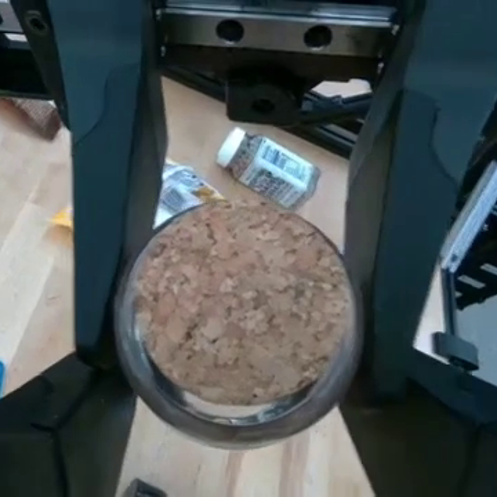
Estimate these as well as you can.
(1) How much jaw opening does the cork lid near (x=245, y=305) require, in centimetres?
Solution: 3.0 cm
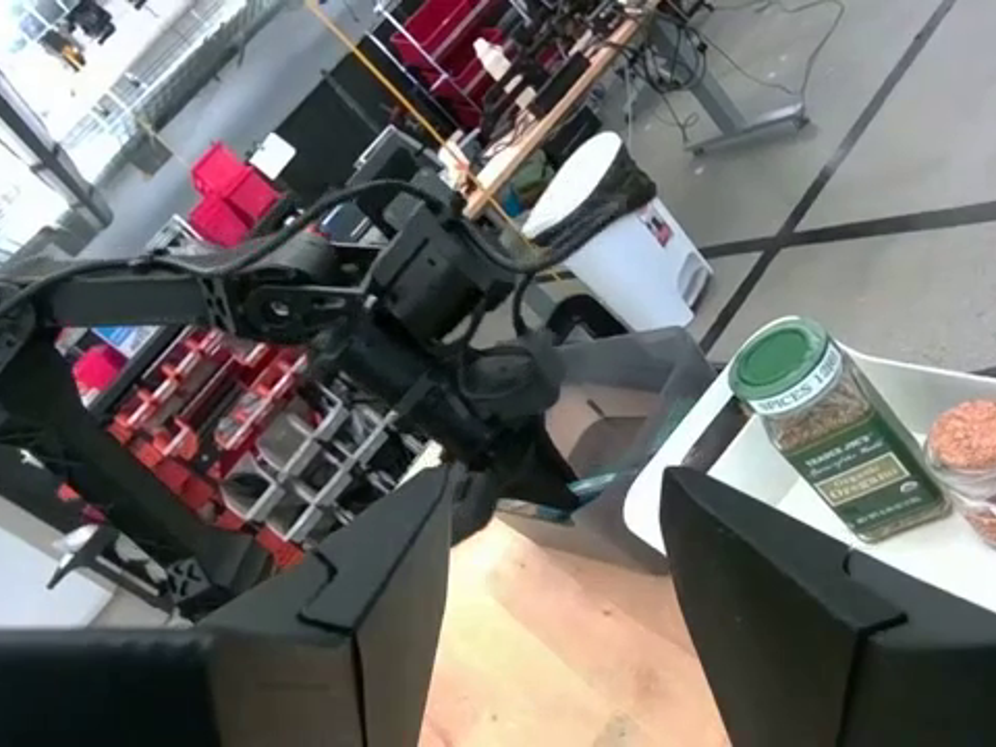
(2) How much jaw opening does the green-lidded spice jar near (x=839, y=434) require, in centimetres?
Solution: 4.5 cm
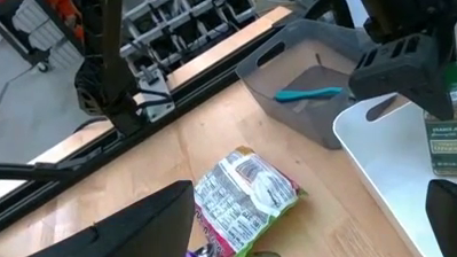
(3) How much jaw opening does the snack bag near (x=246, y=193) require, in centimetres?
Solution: 10.8 cm
